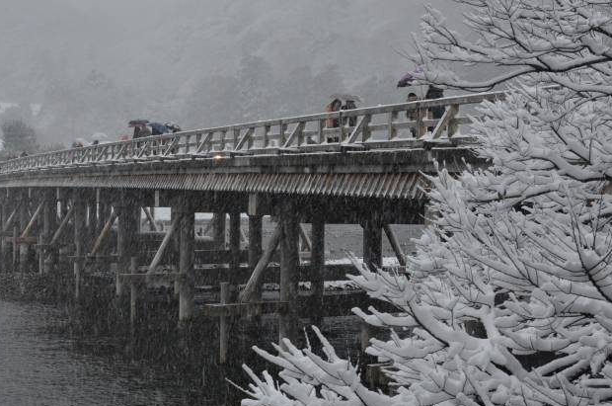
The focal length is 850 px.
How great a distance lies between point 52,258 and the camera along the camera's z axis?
44.9 meters

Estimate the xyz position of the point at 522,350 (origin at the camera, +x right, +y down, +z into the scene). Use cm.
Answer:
(130, 88, 520)

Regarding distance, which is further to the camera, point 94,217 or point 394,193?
point 94,217

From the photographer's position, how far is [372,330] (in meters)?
25.4

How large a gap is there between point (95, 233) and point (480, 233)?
42409 mm

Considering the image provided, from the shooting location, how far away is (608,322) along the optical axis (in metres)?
4.75

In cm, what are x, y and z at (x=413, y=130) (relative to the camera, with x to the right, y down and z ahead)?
(182, -123, 1452)

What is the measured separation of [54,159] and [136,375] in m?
23.6

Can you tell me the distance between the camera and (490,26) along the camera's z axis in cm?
601

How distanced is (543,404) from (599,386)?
757 mm

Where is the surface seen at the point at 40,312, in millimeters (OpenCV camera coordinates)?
(-10419, 4310, 32947)

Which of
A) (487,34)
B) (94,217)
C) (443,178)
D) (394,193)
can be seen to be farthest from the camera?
(94,217)

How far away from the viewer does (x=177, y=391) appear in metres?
21.1

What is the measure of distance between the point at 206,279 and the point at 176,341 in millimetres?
3299

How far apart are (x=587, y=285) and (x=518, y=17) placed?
2.59 metres

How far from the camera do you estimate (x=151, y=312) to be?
31664 mm

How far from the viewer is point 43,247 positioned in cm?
4322

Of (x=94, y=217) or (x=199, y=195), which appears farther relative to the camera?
(x=94, y=217)

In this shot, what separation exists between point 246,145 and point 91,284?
67.6 feet

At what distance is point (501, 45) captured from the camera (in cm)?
656

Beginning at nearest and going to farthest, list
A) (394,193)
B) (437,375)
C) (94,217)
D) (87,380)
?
(437,375) → (394,193) → (87,380) → (94,217)

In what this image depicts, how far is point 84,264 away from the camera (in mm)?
36709

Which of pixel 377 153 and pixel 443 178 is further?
pixel 377 153
